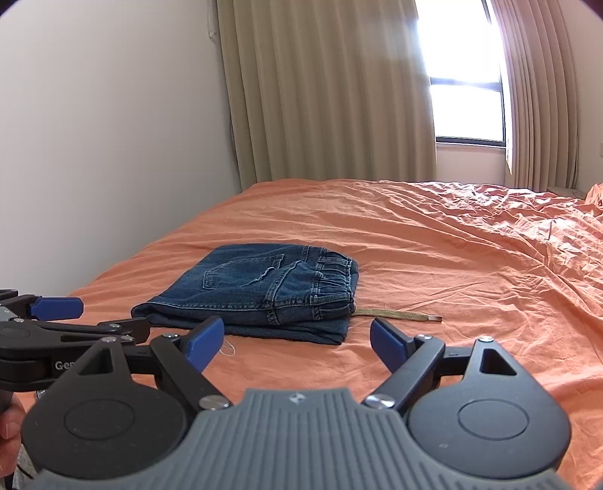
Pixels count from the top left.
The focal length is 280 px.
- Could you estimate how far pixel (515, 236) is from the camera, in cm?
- ~56 cm
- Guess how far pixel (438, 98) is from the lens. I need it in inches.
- ~60 in
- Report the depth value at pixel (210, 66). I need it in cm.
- ~158 cm
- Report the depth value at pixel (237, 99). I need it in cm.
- ~179 cm
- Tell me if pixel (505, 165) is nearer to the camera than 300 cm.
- yep
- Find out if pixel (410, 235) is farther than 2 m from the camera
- nope
